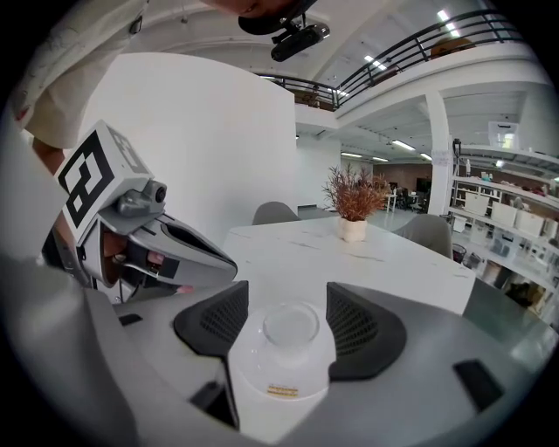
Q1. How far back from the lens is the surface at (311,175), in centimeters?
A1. 422.2 centimeters

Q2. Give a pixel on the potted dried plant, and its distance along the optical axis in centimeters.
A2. (354,206), 37.5 centimeters

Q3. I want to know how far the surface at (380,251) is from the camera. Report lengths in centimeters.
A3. 35.3 centimeters

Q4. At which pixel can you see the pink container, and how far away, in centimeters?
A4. Not in view

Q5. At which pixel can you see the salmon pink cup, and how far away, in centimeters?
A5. Can't see any salmon pink cup

